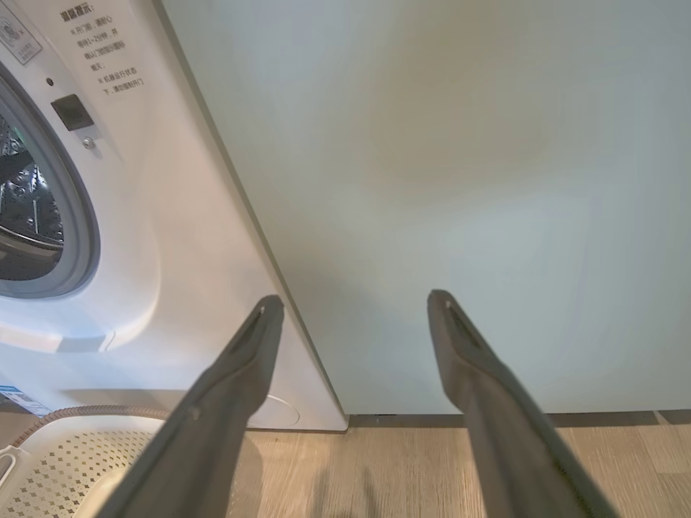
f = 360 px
Of the white front-loading washing machine seen at (184, 216) and the spot at (359, 443), which one is farther from the camera?
[A] the spot at (359, 443) [B] the white front-loading washing machine seen at (184, 216)
A
Which of the two, the spot at (587, 432) or the spot at (607, 219), is further from the camera?
[A] the spot at (587, 432) [B] the spot at (607, 219)
A
how far apart the spot at (209, 382) and the white front-loading washing machine seen at (184, 216)
[A] 22.6cm [B] 12.2cm
A
How far does the camera sit from the spot at (357, 238)?
[A] 43.3cm [B] 26.5cm
B
I'd like the distance from the camera to the spot at (409, 457).
[A] 47.1cm [B] 103.4cm
A
How far do you reckon the spot at (587, 432) is from the spot at (607, 219)?
[A] 36.8cm [B] 120.4cm [C] 66.6cm
A
Need to know if the spot at (209, 382) is further from the camera than the spot at (157, 293).
[A] Yes [B] No
B
